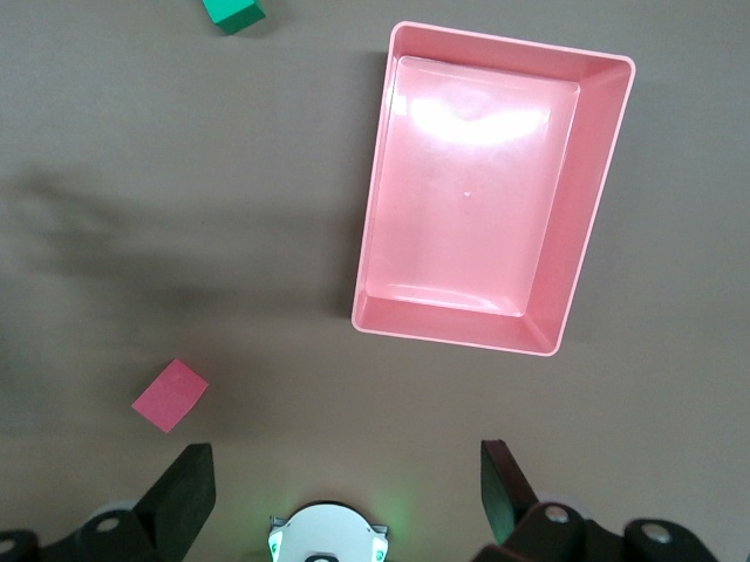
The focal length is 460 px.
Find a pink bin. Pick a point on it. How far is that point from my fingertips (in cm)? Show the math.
Where the fingertips would meet: pixel (347, 447), depth ≈ 16.4 cm
Pink bin: pixel (498, 129), depth ≈ 54.8 cm
Forward = object depth - fingertip depth = 54.8 - 16.4 = 38.4 cm
Right of the fingertips ≈ 15.7 cm
Down from the fingertips ≈ -24.6 cm
Straight-line distance = √(forward² + right² + down²) = √(38.4² + 15.7² + (-24.6)²) = 48.2 cm
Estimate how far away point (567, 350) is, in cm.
63.1
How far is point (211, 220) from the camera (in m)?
0.587
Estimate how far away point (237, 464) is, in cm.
69.3
